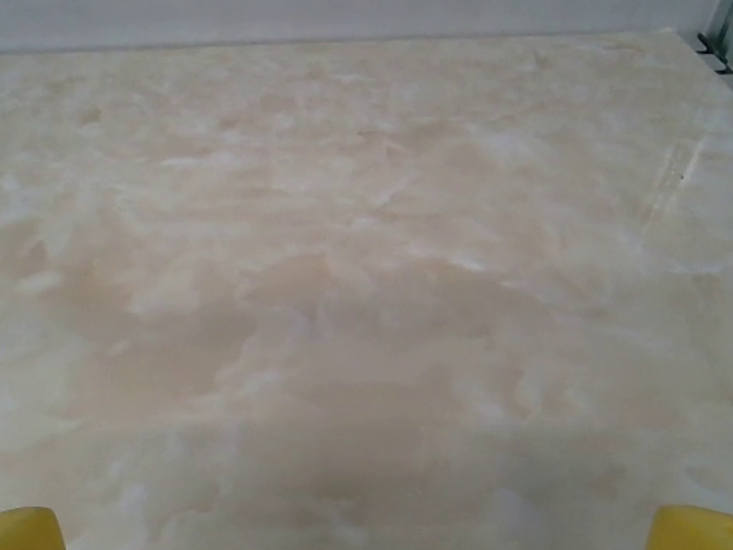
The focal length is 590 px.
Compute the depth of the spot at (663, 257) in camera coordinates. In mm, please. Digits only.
251
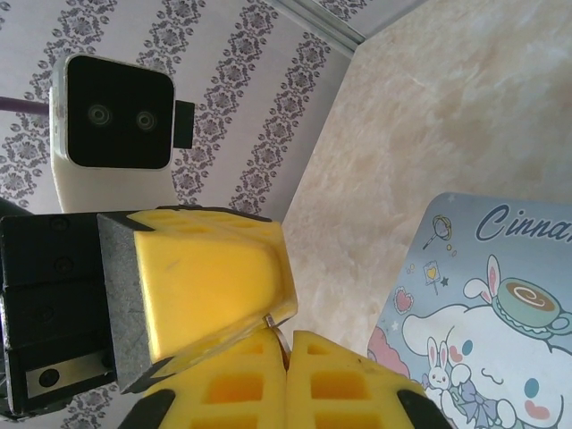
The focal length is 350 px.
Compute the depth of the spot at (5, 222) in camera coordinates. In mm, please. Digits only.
115
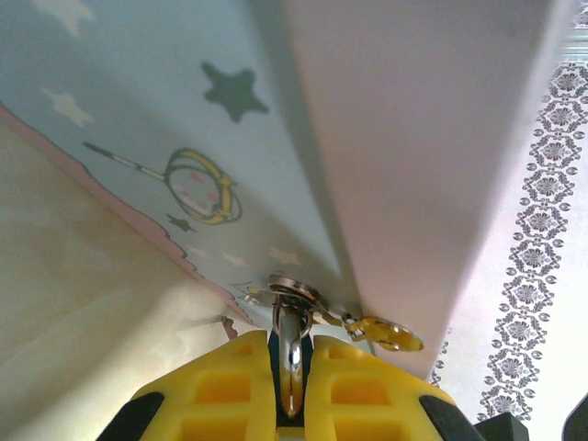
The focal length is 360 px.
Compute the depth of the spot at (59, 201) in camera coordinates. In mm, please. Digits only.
73
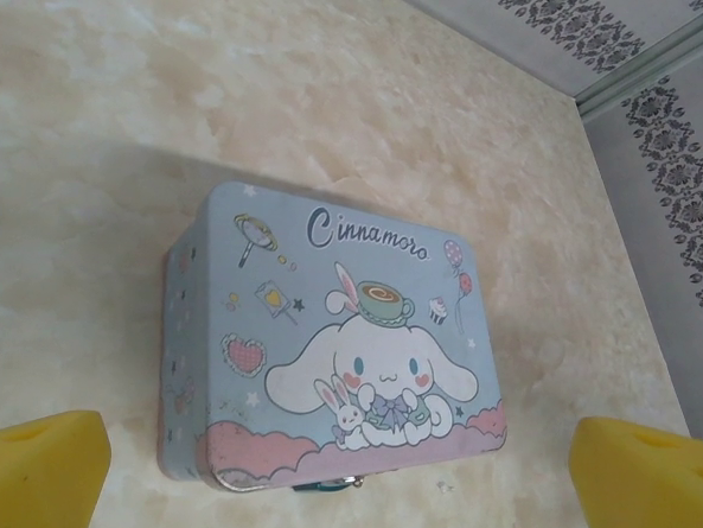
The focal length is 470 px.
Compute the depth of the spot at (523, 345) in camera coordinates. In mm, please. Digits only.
430
